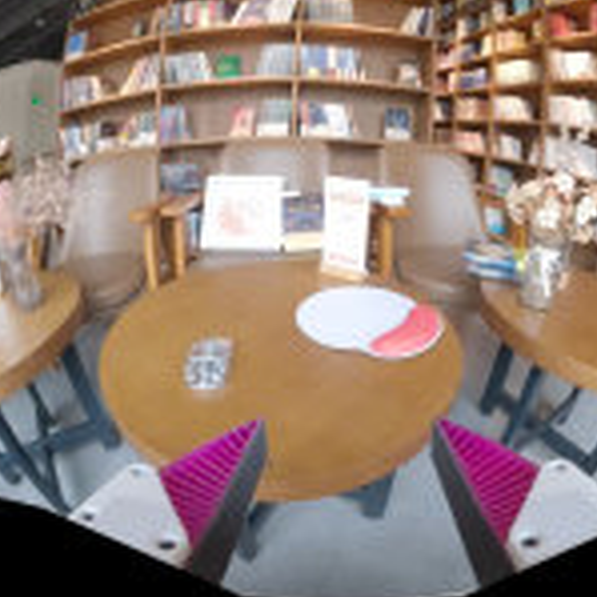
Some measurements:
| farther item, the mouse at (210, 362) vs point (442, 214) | point (442, 214) |
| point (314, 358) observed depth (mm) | 503 |
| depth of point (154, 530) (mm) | 71 |
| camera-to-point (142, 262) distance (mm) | 1186 |
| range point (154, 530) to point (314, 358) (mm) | 437 |
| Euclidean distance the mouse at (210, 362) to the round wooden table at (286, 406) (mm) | 122 |
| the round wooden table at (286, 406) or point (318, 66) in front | round wooden table at (286, 406) |
